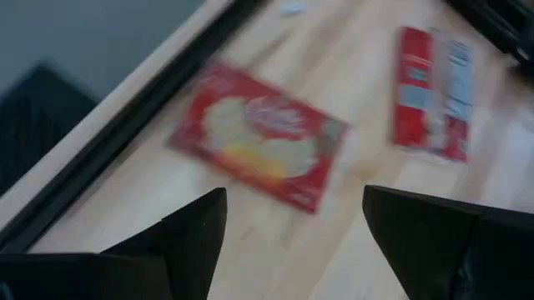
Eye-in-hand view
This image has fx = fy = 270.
Shift the hand to face the white label at (432, 92): how much over and up or down? In centimetres, please.

right: 20.6 cm, up: 1.0 cm

How far does the TCP still need to travel forward to reach the level of the white label at (432, 92)? In centimetres, please.

26.7 cm

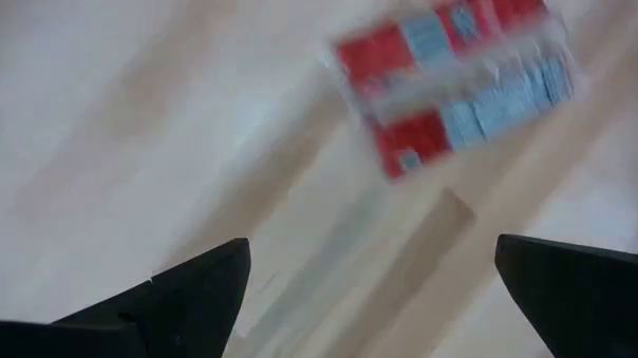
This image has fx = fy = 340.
Shift the hand to face the bag at (454, 78): how much over and up or down? In centimetres, please.

right: 7.8 cm, up: 4.9 cm

How far does the TCP still need to travel forward to reach the level of the bag at (454, 78)? In centimetres, please.

18.5 cm

